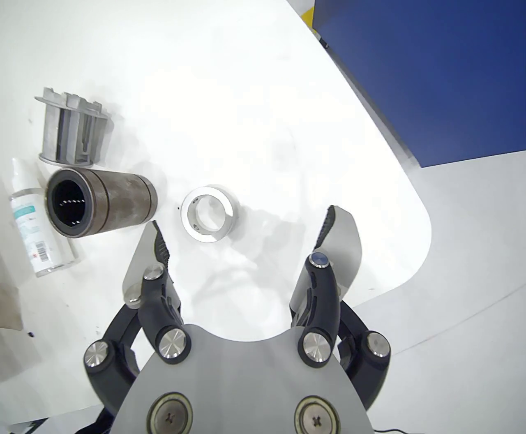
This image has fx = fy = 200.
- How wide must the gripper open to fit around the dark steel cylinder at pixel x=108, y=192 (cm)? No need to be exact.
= 5
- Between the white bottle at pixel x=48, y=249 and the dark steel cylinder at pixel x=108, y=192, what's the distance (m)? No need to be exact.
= 0.13
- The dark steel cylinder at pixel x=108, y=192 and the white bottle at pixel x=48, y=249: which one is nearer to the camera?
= dark steel cylinder
